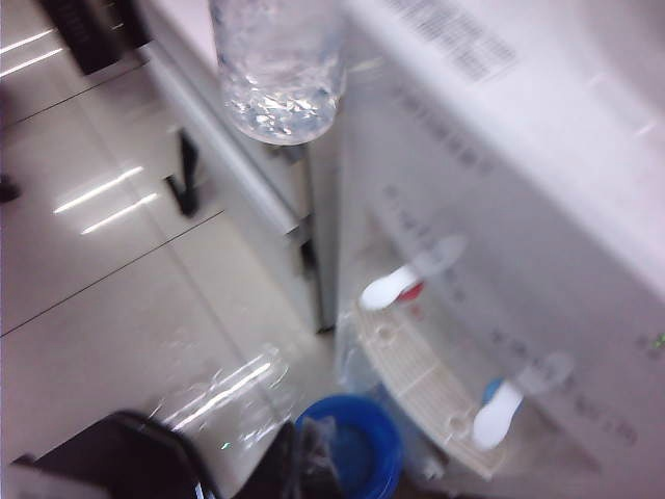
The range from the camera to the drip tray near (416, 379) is 52 cm.
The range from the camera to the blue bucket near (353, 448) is 95 cm.
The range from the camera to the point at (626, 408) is 22 cm.
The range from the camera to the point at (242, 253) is 123 cm.
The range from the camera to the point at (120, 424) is 93 cm.
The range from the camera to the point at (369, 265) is 47 cm.
